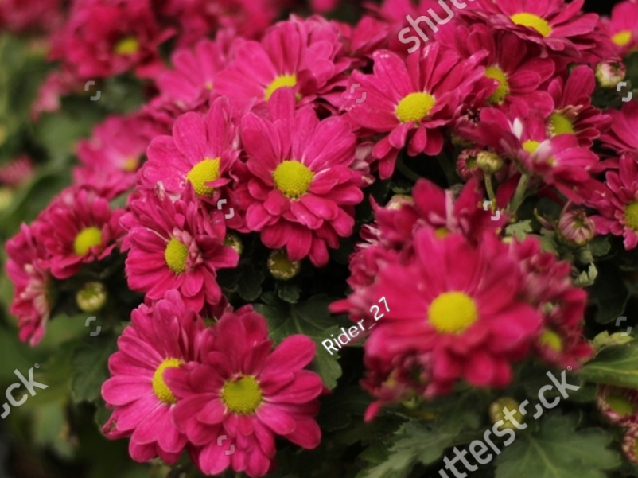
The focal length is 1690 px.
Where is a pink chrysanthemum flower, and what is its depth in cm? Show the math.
Position in the image: (456, 312)
Edges: (370, 289), (539, 334)
Apparent span = sqrt((539 - 370)**2 + (334 - 289)**2) = 175 px
Actual span ~ 4.6 cm
Distance = focal length * actual span / apparent span = 1690 * 4.6 / 175 = 44.4 cm
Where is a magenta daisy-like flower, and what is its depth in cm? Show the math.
Position in the image: (299, 179)
Edges: (282, 89), (313, 265)
Apparent span = sqrt((313 - 282)**2 + (265 - 89)**2) = 179 px
Actual span ~ 5.3 cm
Distance = focal length * actual span / apparent span = 1690 * 5.3 / 179 = 50.0 cm
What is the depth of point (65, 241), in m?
0.544
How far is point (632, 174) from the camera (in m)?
0.510
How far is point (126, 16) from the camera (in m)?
0.644
